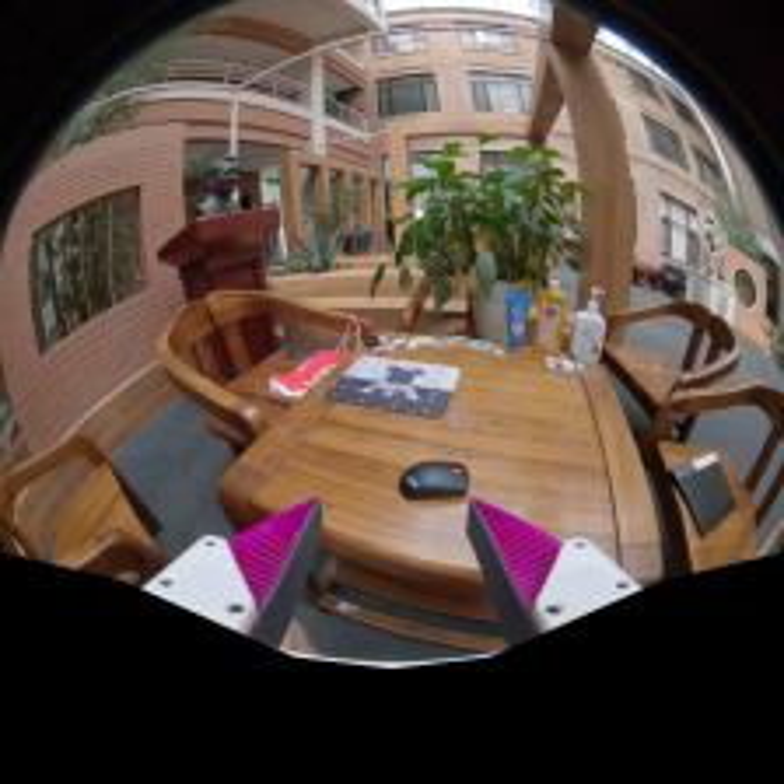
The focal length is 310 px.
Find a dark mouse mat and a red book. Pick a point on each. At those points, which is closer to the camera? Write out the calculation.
Dark mouse mat: pixel (393, 393), depth ≈ 62.2 cm
Red book: pixel (306, 372), depth ≈ 104.9 cm
Depths: 62.2 < 104.9
Closer to the camera: dark mouse mat
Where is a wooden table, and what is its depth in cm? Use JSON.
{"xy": [526, 439], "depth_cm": 48.0}
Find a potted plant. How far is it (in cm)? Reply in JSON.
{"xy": [484, 229], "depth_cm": 99.6}
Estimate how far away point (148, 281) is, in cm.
141.7
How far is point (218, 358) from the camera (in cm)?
161.6
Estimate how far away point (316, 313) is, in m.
1.135
